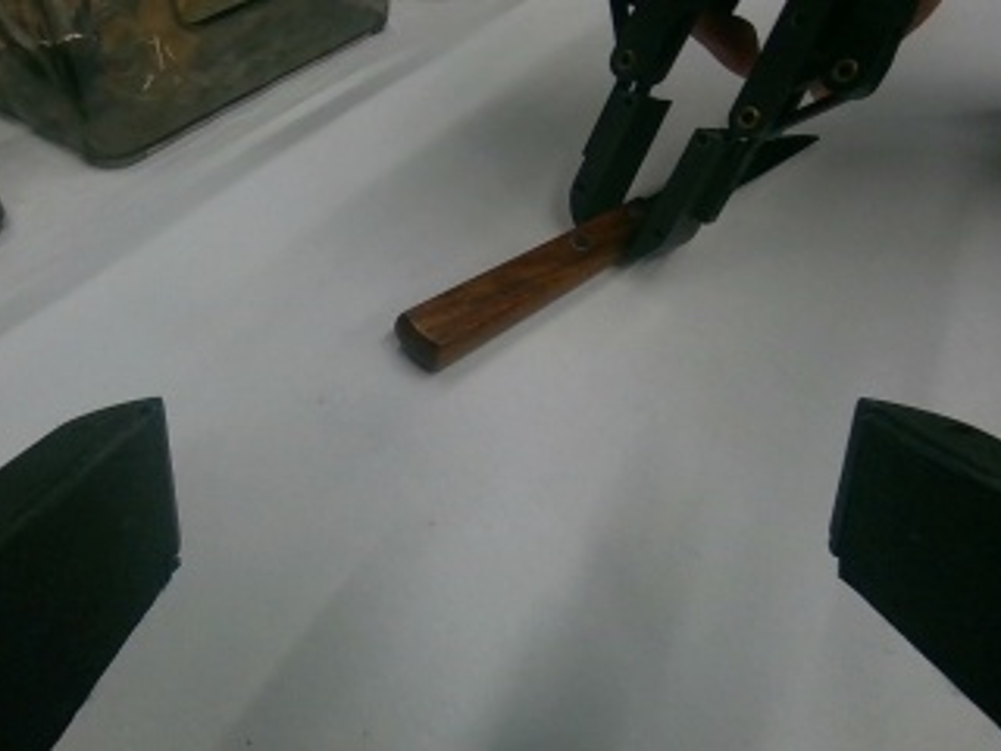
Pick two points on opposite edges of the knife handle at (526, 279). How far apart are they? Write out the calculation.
Physical span ≈ 1.6 cm
Edges: (516, 259), (541, 309)
Span in pixels = √((541 - 516)² + (309 - 259)²) = 56 px
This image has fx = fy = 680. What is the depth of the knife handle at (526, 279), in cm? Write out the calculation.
Distance = focal length × physical span / span in pixels = 680 × 1.6 / 56 = 19.4 cm
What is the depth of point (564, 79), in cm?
28.4
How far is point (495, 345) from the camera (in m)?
0.181
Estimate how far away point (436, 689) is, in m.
0.124
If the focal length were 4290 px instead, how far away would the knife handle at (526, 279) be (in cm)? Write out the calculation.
Distance = focal length × physical span / span in pixels = 4290 × 1.6 / 56 = 122.6 cm
